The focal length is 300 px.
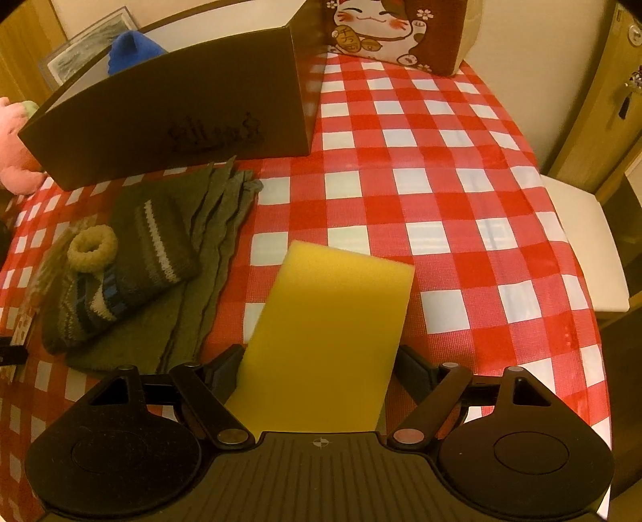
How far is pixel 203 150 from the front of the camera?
238 mm

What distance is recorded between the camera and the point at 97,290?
0.170 meters

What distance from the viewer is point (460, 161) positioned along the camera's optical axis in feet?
0.743

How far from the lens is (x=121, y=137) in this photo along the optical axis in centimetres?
21.4

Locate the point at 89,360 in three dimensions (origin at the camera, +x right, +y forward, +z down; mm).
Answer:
(-167, 162, 60)

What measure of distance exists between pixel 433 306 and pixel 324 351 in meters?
0.085

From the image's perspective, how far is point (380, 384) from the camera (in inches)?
4.59

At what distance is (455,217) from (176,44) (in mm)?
458

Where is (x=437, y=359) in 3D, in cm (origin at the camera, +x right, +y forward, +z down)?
(6.7, 15.8, 4.7)

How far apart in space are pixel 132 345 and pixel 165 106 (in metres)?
0.184

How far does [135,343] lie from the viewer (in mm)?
166

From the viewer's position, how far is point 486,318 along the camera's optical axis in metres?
0.165

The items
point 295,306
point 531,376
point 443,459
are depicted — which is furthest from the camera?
point 295,306

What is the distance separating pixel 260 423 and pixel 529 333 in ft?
0.541

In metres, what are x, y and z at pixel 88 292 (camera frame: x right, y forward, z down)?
(-0.168, 0.169, 0.011)

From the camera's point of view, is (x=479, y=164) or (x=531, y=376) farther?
(x=479, y=164)

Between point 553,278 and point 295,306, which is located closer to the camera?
point 295,306

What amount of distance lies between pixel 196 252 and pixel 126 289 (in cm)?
5.8

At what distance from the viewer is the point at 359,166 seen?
0.233m

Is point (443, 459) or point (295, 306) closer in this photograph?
point (443, 459)

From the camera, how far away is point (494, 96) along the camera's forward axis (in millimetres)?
273

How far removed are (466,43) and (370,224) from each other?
307 mm

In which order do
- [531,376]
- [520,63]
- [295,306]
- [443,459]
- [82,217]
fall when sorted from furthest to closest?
[520,63] > [82,217] > [295,306] > [531,376] > [443,459]
